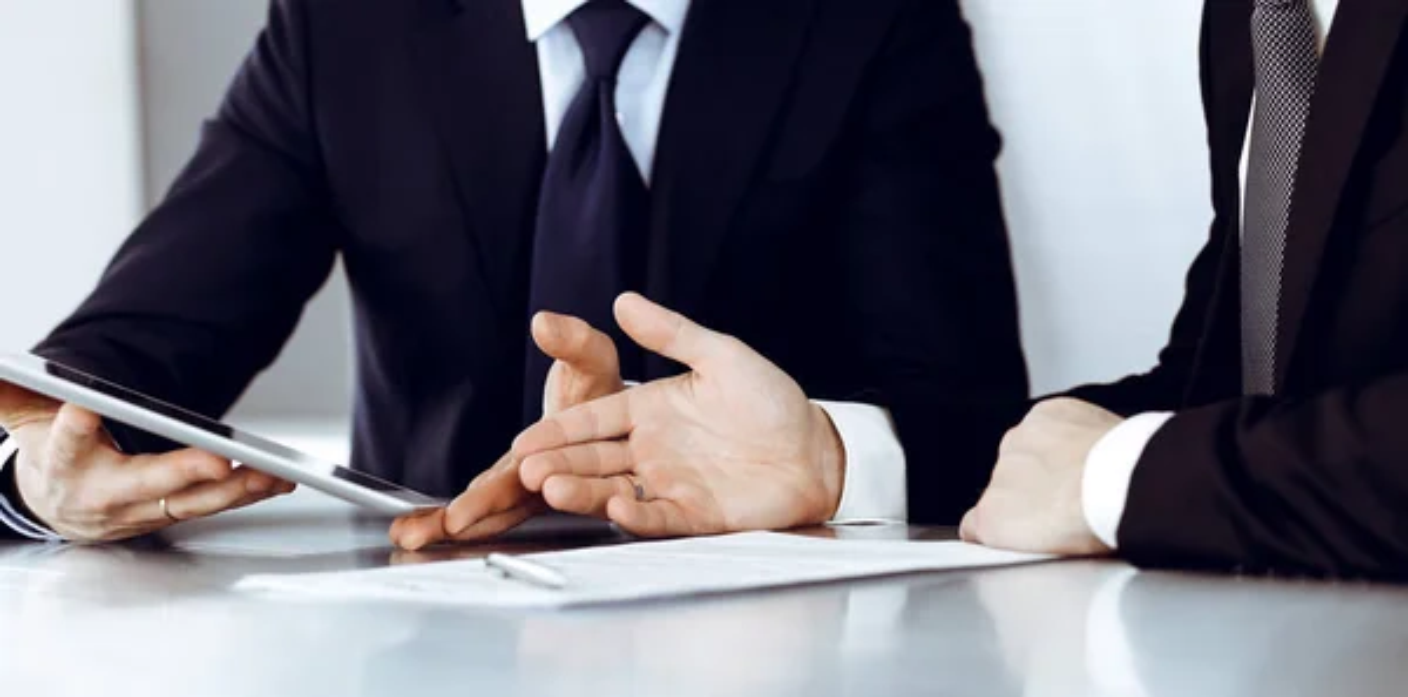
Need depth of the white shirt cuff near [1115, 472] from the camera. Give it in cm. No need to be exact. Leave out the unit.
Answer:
153
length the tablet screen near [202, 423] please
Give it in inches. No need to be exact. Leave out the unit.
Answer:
9
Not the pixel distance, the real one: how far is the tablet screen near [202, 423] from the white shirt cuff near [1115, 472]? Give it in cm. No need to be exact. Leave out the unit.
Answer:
50
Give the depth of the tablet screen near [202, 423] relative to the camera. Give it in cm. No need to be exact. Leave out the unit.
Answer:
154
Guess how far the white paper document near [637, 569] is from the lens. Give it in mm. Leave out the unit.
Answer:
1368
